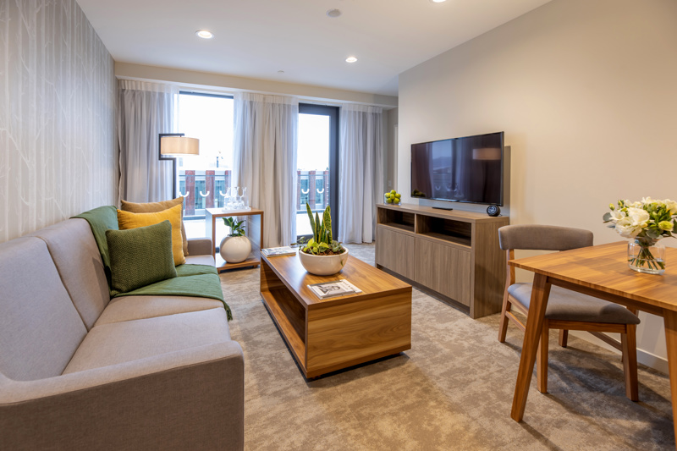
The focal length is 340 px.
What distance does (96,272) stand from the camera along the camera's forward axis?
186 cm

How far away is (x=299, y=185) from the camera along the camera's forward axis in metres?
5.53

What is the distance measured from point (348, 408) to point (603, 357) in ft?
5.64

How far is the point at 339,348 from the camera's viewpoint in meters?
1.86

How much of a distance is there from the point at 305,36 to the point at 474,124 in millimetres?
1838

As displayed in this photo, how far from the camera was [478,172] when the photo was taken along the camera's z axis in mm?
3051

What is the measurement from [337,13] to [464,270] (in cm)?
239

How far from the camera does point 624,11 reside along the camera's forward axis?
7.05 ft

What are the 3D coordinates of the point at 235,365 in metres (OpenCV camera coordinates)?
(-0.30, 0.41, 0.98)

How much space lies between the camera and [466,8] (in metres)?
2.68

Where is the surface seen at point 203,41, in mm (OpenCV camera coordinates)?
(-1350, -1845, 3371)

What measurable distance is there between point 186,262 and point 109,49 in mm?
2676

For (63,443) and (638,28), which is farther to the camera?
(638,28)

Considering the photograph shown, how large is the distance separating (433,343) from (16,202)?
2516mm

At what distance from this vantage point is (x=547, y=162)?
2.65 m

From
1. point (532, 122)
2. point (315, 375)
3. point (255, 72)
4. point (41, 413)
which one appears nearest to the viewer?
point (41, 413)

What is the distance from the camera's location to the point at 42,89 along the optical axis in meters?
1.97

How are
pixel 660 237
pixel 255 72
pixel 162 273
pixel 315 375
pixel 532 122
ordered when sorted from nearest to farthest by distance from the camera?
pixel 660 237, pixel 315 375, pixel 162 273, pixel 532 122, pixel 255 72

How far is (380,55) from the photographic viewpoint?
3.72 meters

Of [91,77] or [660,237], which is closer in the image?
[660,237]

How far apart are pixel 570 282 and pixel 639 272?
33cm

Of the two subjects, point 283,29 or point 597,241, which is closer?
point 597,241

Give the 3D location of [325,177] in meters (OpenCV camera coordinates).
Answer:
(-0.22, -0.81, 5.66)
